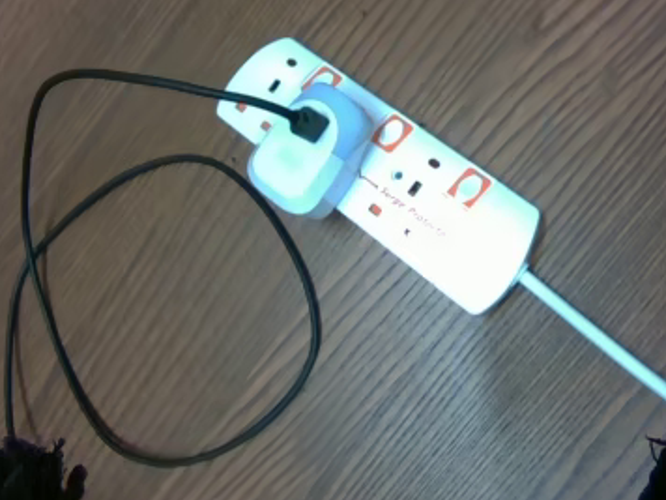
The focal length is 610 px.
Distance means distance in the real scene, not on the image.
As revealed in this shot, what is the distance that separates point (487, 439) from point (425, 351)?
2.29 inches

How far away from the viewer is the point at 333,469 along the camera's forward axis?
1.172 feet

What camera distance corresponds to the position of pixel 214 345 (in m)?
0.391

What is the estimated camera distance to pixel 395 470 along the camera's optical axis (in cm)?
34.5

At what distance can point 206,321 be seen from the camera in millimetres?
395

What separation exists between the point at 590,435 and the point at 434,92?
21.0 cm

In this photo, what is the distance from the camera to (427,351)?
346 mm

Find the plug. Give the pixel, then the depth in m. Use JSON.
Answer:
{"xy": [307, 154], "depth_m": 0.318}

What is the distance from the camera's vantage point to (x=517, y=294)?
1.088ft

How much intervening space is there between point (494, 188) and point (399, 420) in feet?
0.465

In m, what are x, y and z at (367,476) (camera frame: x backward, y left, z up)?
(-0.350, -0.020, -0.131)

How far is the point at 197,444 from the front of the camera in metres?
0.389

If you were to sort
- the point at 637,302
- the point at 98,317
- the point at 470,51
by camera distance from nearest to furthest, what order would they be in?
1. the point at 637,302
2. the point at 470,51
3. the point at 98,317

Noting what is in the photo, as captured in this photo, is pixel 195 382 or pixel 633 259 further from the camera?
pixel 195 382

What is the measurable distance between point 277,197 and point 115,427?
0.205 metres

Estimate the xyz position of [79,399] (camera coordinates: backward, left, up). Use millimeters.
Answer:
(-417, 171, -102)

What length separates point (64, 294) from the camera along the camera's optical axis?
0.435 m

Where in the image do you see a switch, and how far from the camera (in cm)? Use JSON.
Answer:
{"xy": [393, 130], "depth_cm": 34.1}

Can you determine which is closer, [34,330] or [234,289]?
[234,289]
